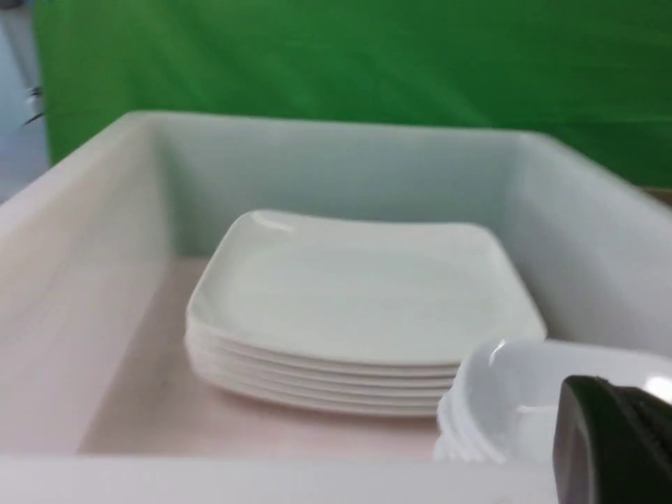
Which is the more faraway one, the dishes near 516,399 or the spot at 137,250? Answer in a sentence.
Of the dishes near 516,399 and the spot at 137,250, the one farther from the camera is the spot at 137,250.
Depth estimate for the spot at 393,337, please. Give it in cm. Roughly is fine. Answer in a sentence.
The distance from the camera to the spot at 393,337 is 42 cm.
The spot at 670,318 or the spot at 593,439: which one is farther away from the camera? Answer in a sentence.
Of the spot at 670,318 and the spot at 593,439, the more distant from the viewpoint is the spot at 670,318.
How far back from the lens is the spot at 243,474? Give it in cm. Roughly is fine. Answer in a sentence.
Relative to the camera, the spot at 243,474 sits at a depth of 16 cm.
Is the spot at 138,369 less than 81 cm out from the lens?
Yes.
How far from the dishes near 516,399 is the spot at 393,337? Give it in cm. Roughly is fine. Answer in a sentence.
As the crow flies, the spot at 393,337 to the dishes near 516,399 is 14 cm.
